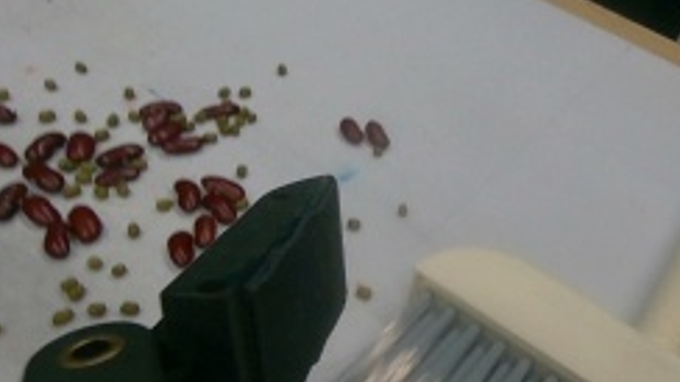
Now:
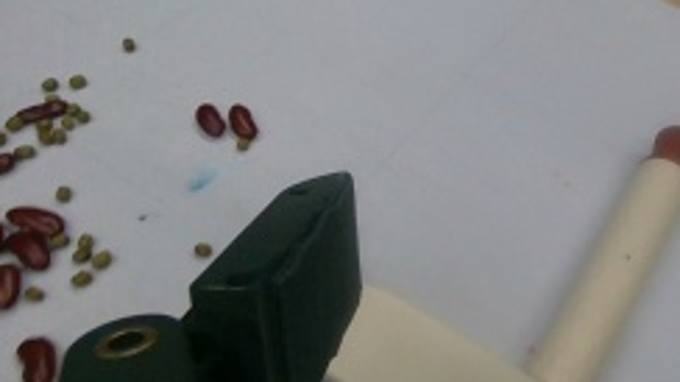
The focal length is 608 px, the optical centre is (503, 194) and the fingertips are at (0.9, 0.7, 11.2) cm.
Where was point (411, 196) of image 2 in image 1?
[515, 204]
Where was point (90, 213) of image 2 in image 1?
[262, 187]
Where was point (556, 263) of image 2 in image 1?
[643, 262]
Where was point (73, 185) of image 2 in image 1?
[248, 166]
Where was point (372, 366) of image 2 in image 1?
[500, 304]
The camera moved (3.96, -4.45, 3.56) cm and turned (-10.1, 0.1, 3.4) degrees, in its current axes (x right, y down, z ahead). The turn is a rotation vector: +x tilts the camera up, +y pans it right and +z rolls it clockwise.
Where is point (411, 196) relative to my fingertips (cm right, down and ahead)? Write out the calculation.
Match in image 1: (515, 204)
Lens distortion: small
With the camera's turn undone = (515, 204) rotated by (10.1, -0.1, -3.4) degrees = (511, 95)
Disparity in y = 95 − 196 = -101 px
Pixels from centre = 95 − 194 = -99 px
Depth = (focal length × move down − pixels from centre × move ahead) ÷ disparity = (608 × (-4.45) − (-99) × 3.56) ÷ (-101) = (-2705.6 − (-352.44)) ÷ (-101) = -2353.16 ÷ (-101) = 23.3 cm
Right of the camera = (x − centre x) × depth ÷ focal length = (411 − 503) × 23.3 ÷ 608 = -3.5 cm
Down from the camera = (y − centre y) × depth ÷ focal length = (196 − 194) × 23.3 ÷ 608 = 0.1 cm
Offset = (right, down, depth) − fingertips = (-3.5, 0.1, 23.3) − (0.9, 0.7, 11.2) = (-4.4, -0.6, 12.1) cm
Is that point where the fingertips would close? no
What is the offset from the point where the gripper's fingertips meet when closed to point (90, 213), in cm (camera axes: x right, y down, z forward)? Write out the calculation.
Match in image 1: (262, 187)
Lens distortion: small
With the camera's turn undone = (262, 187) rotated by (10.1, -0.1, -3.4) degrees = (254, 93)
Disparity in x = 254 − 90 = 164 px
Pixels from centre = 254 − 503 = -249 px
Depth = (focal length × move right − pixels from centre × move ahead) ÷ disparity = (608 × 3.96 − (-249) × 3.56) ÷ 164 = (2407.68 − (-886.44)) ÷ 164 = 3294.12 ÷ 164 = 20.1 cm
Right of the camera = (x − centre x) × depth ÷ focal length = (90 − 503) × 20.1 ÷ 608 = -13.7 cm
Down from the camera = (y − centre y) × depth ÷ focal length = (213 − 194) × 20.1 ÷ 608 = 0.6 cm
Offset = (right, down, depth) − fingertips = (-13.7, 0.6, 20.1) − (0.9, 0.7, 11.2) = (-14.6, -0.1, 8.9) cm
Is that point where the fingertips would close? no
